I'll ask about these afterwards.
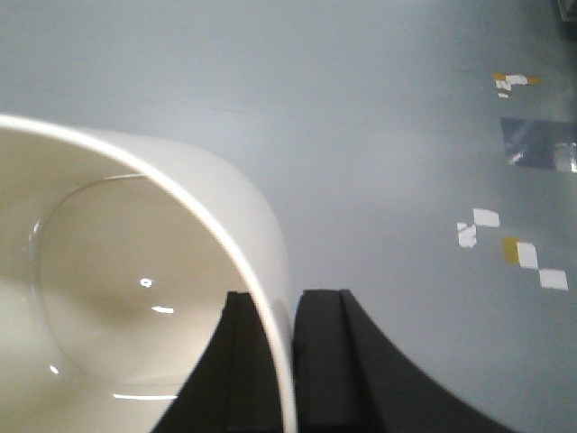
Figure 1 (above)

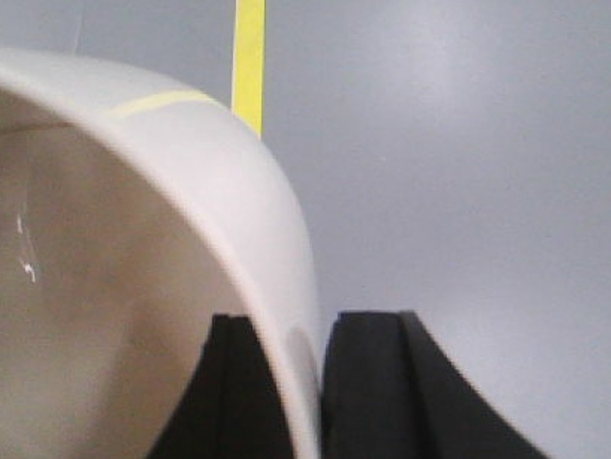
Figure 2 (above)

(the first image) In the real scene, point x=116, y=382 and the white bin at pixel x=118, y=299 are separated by 0.03 meters, point to point.
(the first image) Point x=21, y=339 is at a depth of 0.16 meters.
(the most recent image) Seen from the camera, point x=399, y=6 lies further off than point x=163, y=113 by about 1.39 meters.
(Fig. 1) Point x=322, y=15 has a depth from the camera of 1.71 meters.
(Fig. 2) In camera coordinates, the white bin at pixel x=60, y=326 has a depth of 0.19 meters.
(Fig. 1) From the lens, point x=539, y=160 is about 1.34 meters away.
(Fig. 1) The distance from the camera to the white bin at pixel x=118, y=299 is 0.18 meters.
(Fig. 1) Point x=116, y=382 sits 0.17 meters from the camera.
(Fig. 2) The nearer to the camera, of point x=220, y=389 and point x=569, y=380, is point x=220, y=389.
